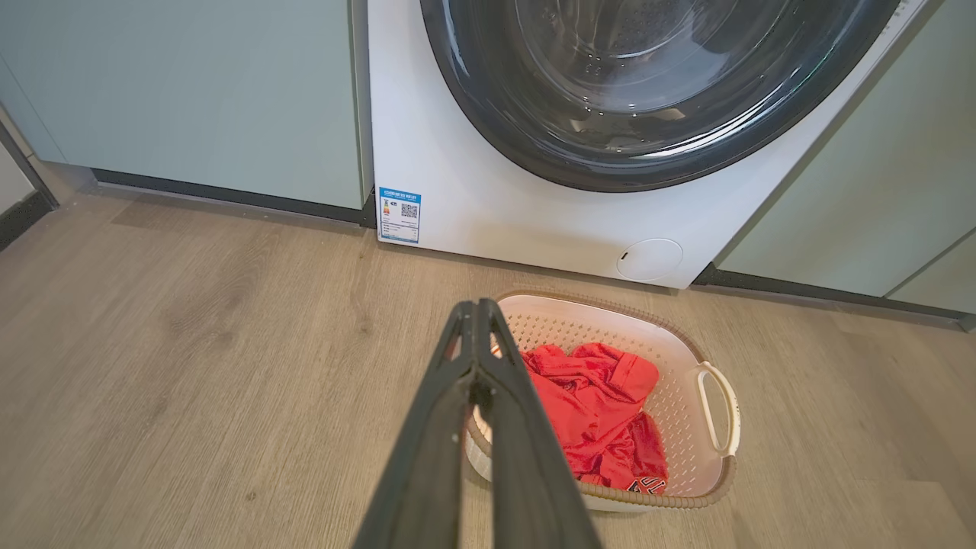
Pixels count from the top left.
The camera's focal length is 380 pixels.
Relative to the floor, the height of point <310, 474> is 0.000 m.
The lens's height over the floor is 0.517 m.
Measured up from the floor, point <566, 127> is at 0.313 m.
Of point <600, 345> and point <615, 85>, point <600, 345> is lower.
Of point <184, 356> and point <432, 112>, point <432, 112> is higher.
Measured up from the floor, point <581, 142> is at 0.300 m.
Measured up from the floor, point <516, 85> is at 0.350 m.
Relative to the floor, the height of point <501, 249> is 0.063 m.
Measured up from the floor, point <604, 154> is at 0.293 m.
